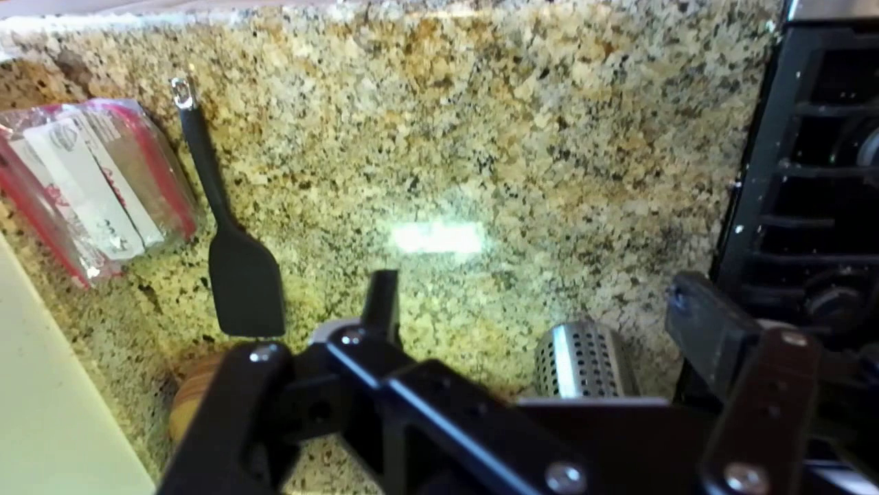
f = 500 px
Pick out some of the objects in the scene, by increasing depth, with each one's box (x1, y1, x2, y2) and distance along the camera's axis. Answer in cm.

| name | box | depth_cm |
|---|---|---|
| clear plastic package | [0, 99, 197, 287] | 52.0 |
| black gas stove | [711, 0, 879, 350] | 53.4 |
| perforated metal cylinder | [534, 319, 637, 398] | 59.5 |
| black spatula | [171, 78, 285, 338] | 65.4 |

